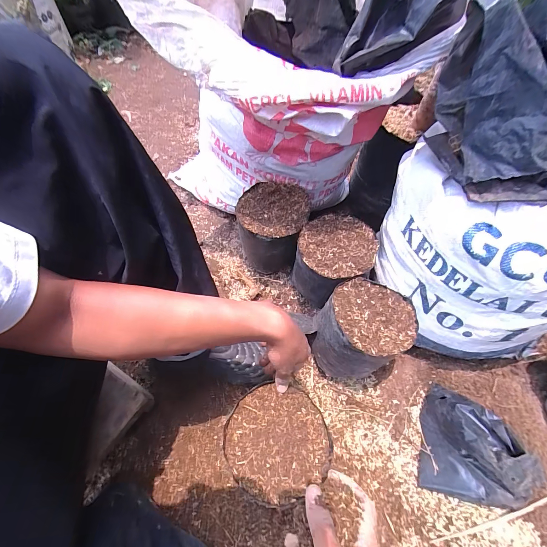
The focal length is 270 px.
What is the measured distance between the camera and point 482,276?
41.5 centimetres

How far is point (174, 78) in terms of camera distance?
1097 millimetres

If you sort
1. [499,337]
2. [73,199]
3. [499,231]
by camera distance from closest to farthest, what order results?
[73,199] < [499,231] < [499,337]

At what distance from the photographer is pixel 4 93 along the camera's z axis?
20.1 cm

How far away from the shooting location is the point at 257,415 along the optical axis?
404mm

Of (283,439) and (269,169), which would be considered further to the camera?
(269,169)

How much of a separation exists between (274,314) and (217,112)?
0.457 metres

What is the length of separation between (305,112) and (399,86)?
5.19 inches

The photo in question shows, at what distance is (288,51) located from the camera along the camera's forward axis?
593mm

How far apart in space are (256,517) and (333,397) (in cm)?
25.4

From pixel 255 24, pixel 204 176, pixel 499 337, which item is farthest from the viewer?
pixel 204 176

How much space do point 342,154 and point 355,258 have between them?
0.238 meters

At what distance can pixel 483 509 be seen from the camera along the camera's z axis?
1.442ft

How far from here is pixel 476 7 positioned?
13.28 inches

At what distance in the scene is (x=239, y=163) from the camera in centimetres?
62.7

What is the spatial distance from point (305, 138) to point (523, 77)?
0.295 m

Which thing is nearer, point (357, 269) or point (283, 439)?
point (283, 439)

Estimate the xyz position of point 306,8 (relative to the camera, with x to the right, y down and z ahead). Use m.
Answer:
(0.063, -0.521, 0.561)

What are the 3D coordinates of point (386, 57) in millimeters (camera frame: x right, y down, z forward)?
(160, -309, 411)

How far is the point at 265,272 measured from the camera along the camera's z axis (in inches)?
27.66

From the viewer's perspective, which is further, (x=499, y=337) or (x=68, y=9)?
(x=68, y=9)

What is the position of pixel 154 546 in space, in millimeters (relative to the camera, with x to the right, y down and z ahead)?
(-162, 371, 345)

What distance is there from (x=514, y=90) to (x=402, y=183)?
18.2cm
